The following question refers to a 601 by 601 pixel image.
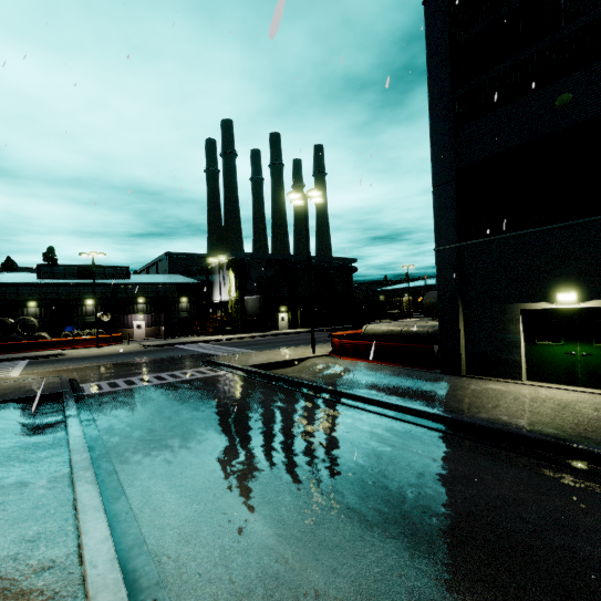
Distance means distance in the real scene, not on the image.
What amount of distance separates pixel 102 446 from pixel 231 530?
16.1ft

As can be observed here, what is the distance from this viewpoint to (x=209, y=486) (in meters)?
6.07

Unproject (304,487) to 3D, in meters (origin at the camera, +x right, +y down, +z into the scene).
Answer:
(0.07, 3.22, 5.92)

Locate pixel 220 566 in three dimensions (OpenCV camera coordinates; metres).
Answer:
(-0.96, 3.22, 4.09)

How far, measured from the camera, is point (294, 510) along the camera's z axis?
5.23m

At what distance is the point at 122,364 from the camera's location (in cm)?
2309

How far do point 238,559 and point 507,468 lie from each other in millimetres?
4973

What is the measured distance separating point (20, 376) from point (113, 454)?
52.9 feet

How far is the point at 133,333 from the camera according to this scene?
4863 centimetres

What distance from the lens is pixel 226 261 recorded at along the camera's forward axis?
4857 cm

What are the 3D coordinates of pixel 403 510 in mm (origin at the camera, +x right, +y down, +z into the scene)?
(1511, 3120, 5150)

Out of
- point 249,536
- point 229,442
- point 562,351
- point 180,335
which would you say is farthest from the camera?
point 180,335

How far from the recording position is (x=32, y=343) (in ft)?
109

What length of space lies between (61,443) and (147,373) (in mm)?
10127

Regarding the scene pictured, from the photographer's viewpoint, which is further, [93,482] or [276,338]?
[276,338]

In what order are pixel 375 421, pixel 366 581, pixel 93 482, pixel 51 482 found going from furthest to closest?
pixel 375 421
pixel 51 482
pixel 93 482
pixel 366 581

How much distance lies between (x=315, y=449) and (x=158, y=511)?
3.38 metres

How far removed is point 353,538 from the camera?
455 cm

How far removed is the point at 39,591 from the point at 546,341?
13965 mm

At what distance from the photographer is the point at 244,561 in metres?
4.16

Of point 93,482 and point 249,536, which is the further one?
point 93,482

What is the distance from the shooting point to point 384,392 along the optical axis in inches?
521

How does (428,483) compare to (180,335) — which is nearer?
(428,483)
